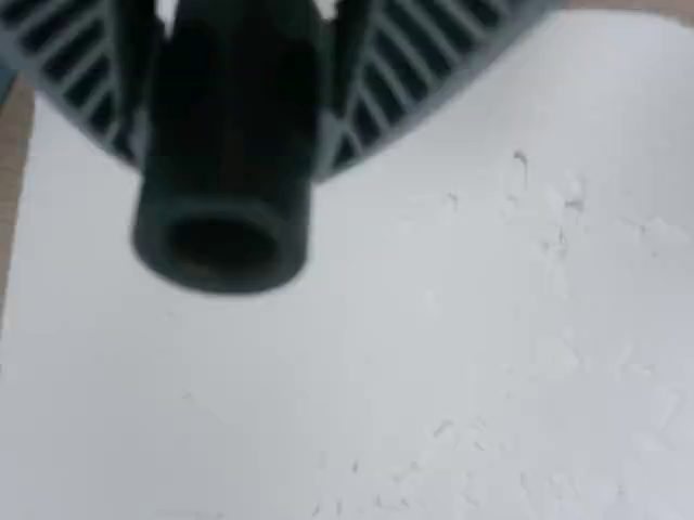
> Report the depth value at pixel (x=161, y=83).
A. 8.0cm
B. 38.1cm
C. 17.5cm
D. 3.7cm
A
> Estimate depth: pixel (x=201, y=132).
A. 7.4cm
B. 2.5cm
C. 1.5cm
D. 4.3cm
A
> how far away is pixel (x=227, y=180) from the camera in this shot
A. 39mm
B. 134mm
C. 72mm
C
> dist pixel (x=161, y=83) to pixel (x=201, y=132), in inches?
0.5in
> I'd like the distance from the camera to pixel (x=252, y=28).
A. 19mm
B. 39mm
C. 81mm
C
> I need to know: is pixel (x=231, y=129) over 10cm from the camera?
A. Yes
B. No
B
